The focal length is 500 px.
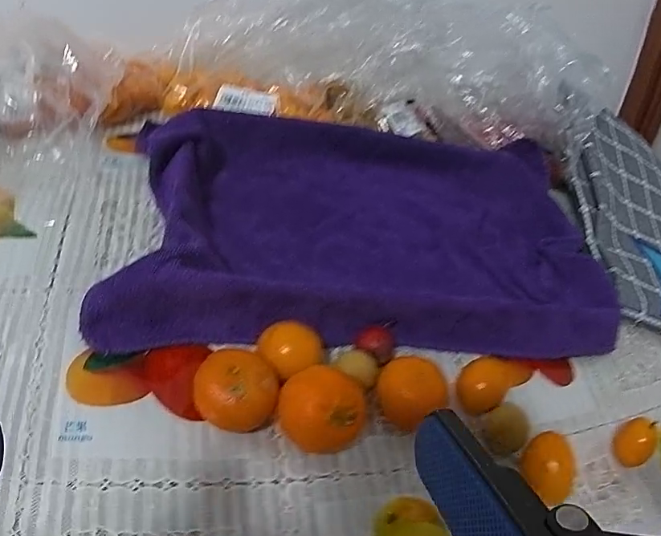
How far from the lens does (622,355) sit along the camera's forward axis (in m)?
0.354

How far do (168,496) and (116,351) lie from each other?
0.277 ft

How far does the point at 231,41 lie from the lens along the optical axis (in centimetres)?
45.1

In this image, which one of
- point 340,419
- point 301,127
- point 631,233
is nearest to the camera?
point 340,419

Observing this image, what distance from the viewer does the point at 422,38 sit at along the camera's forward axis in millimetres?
487

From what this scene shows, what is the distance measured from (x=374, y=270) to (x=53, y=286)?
0.694 feet

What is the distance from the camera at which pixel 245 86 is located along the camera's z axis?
0.451m

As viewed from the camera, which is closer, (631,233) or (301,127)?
(301,127)

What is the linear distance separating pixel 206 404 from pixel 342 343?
94 mm

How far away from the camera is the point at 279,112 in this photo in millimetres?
440

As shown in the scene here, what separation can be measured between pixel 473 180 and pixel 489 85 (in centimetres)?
12.2

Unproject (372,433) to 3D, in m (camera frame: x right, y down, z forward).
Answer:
(0.025, 0.087, 0.252)

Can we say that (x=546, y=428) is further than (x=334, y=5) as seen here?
No

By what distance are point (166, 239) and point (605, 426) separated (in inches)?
12.58

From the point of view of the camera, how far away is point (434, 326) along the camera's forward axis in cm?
29.4

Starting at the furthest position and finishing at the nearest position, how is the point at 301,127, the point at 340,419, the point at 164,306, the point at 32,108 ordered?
the point at 301,127 > the point at 32,108 > the point at 164,306 > the point at 340,419

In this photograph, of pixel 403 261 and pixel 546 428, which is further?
pixel 403 261

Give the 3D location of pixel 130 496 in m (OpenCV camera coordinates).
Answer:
(-0.084, 0.103, 0.189)

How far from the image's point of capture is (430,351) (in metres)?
0.303

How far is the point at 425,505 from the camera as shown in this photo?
0.227 meters

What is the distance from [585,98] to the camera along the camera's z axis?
45.6 cm

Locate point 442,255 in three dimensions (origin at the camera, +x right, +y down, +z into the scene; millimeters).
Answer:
(87, -9, 374)

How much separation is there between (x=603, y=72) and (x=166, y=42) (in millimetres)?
516
